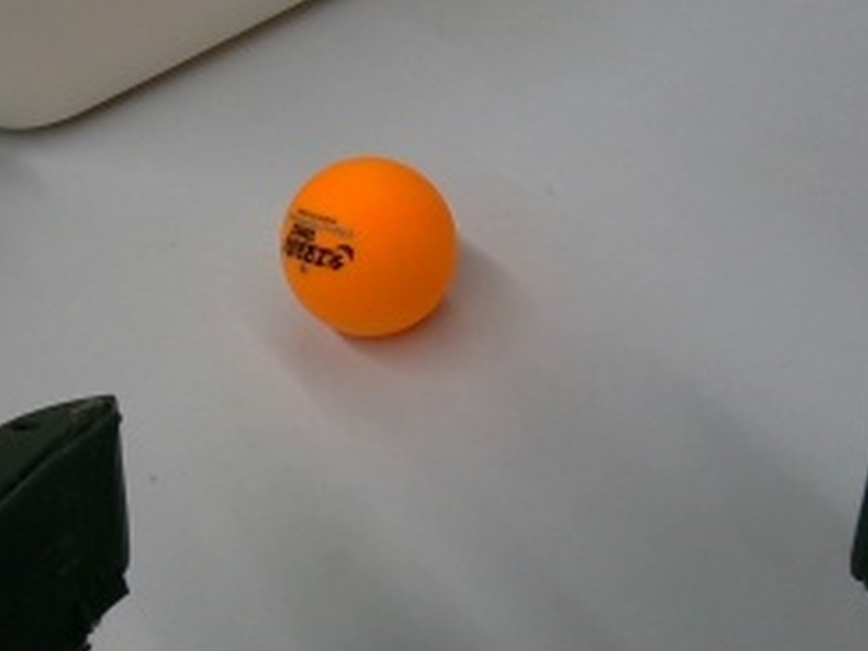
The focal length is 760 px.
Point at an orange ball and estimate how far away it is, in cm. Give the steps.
Position in the image: (369, 243)
Endpoints: (281, 246), (456, 246)
Apparent span = 456 - 281 = 175 px
Real span ~ 3.8 cm
Distance = focal length * real span / apparent span = 760 * 3.8 / 175 = 16.5 cm
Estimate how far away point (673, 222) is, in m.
0.197
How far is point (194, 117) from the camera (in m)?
0.248
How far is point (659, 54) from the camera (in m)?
0.240
